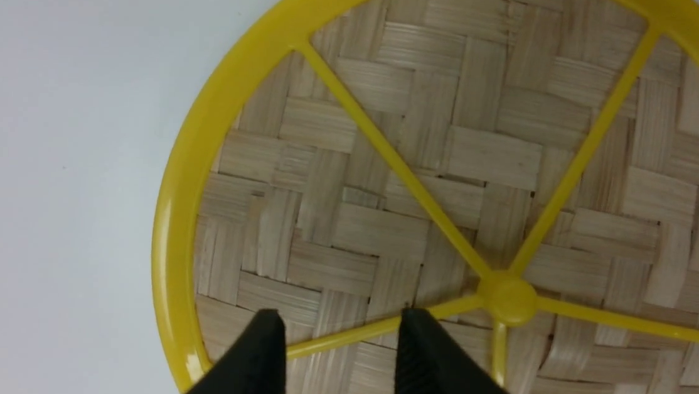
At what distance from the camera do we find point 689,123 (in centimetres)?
19.1

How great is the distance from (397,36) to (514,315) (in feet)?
0.315

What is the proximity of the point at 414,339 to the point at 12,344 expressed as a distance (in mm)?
166

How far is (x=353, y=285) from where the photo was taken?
182 mm

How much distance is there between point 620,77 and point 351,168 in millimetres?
92

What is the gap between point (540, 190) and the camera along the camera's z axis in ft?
0.603

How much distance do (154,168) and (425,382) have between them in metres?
0.136

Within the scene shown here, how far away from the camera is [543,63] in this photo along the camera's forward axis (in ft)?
0.612

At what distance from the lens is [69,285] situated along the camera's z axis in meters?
0.197

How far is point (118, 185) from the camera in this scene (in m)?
0.194

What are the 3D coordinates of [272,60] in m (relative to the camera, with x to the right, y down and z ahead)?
(-0.025, -0.045, 0.186)

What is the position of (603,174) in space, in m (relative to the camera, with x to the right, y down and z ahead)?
(0.082, -0.007, 0.186)

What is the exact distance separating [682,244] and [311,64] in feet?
0.442

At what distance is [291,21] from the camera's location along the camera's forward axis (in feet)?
0.612

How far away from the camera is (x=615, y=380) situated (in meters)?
0.187

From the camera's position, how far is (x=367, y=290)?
0.596ft

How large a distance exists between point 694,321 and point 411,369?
0.449 ft

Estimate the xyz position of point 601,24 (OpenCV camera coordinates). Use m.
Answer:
(0.082, -0.056, 0.189)
